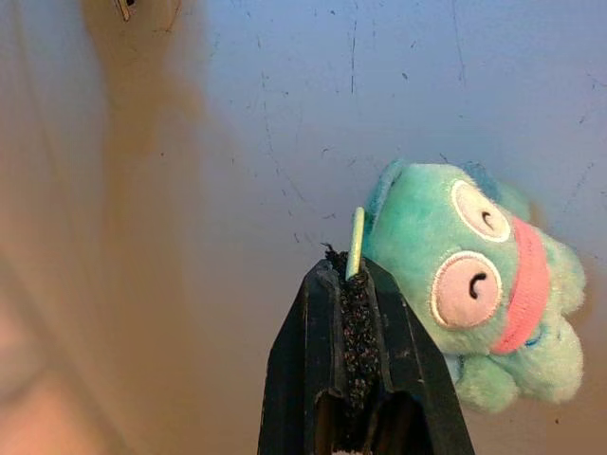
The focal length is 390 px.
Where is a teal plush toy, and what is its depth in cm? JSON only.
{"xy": [489, 284], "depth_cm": 10.9}
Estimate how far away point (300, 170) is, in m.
0.213
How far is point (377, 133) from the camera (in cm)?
18.1
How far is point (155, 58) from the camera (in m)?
0.237
